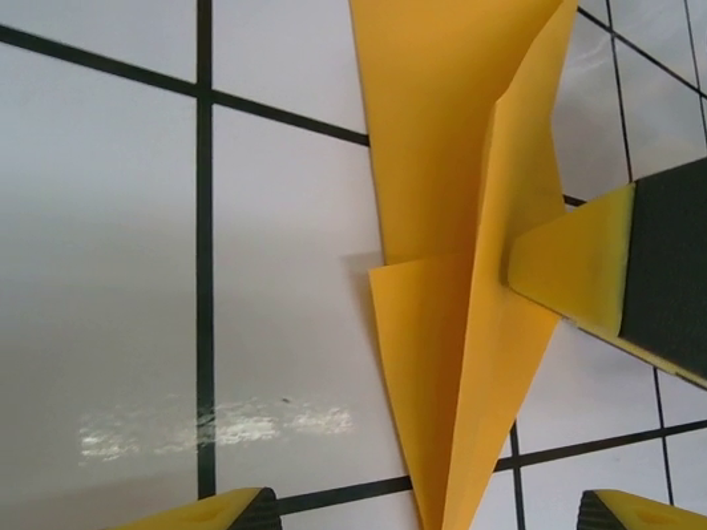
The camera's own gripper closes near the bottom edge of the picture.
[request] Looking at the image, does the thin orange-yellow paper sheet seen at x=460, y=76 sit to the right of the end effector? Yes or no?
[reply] Yes
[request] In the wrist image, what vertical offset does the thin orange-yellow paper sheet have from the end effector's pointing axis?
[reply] 68 mm up
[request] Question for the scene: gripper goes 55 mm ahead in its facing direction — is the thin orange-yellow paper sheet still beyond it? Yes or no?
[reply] Yes
